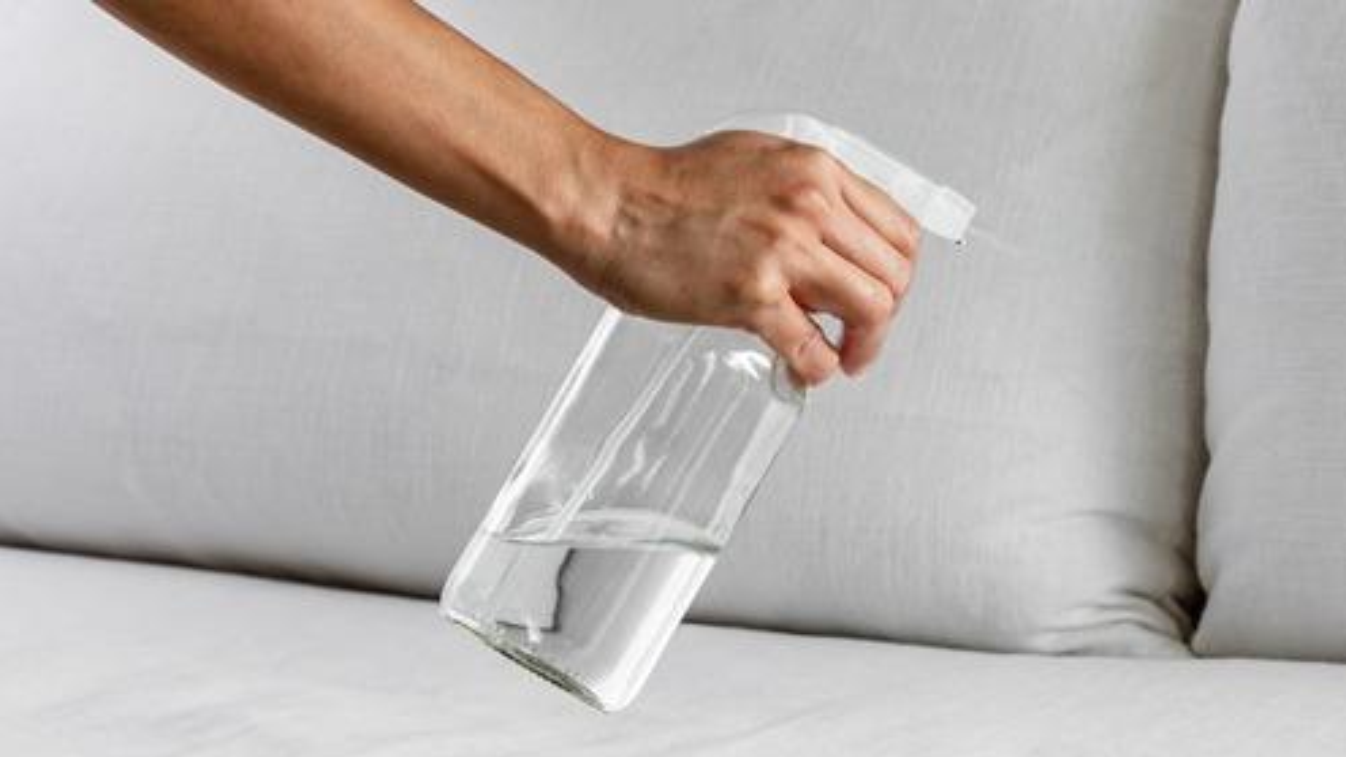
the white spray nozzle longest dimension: 0.09 meters
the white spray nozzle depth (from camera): 1.73 meters
